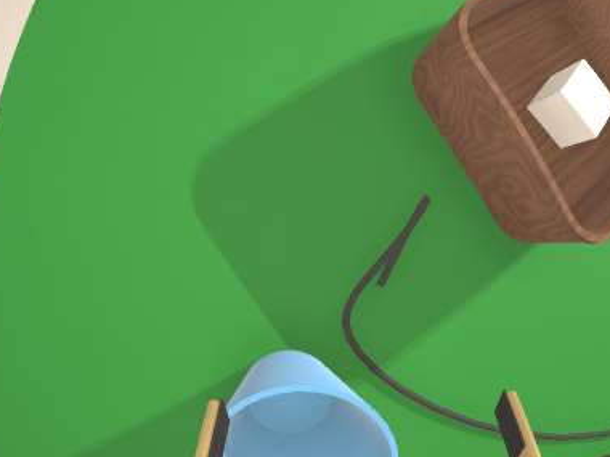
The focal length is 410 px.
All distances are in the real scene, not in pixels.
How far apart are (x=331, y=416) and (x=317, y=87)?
221 millimetres

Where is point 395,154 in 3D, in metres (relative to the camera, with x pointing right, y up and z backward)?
(0.061, 0.051, -0.273)

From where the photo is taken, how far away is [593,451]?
284 millimetres

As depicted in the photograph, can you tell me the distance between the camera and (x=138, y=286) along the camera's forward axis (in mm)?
257

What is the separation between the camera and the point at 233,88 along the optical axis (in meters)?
0.265

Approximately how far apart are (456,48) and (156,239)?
217mm

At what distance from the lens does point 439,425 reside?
0.891 feet

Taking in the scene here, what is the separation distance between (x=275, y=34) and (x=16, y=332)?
0.286m

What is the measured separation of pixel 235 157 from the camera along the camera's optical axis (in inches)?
10.41

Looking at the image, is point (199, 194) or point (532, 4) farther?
point (532, 4)

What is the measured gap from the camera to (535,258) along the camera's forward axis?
11.06 inches

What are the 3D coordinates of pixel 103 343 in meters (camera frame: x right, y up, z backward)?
(-0.140, -0.078, -0.254)

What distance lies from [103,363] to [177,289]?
0.257ft

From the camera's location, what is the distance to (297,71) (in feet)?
0.883

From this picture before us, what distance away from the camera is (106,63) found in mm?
258
